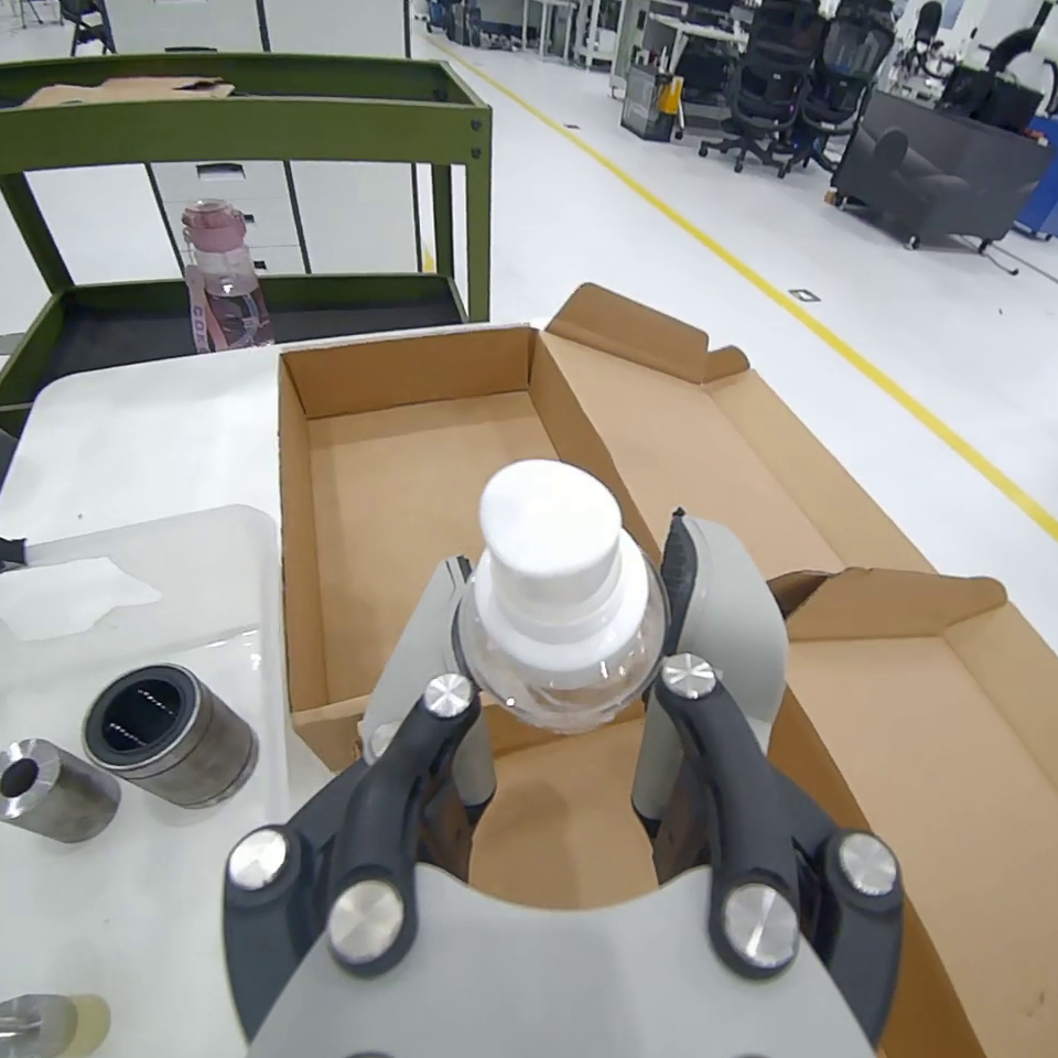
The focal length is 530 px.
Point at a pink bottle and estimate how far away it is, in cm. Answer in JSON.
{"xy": [224, 280], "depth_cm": 74.1}
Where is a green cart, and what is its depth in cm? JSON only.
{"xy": [228, 112], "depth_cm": 47.6}
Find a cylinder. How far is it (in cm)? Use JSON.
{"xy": [47, 789], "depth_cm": 22.3}
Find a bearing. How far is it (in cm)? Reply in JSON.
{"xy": [171, 732], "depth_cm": 22.8}
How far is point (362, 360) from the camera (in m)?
0.44
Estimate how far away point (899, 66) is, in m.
3.21
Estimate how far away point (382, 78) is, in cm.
75.3
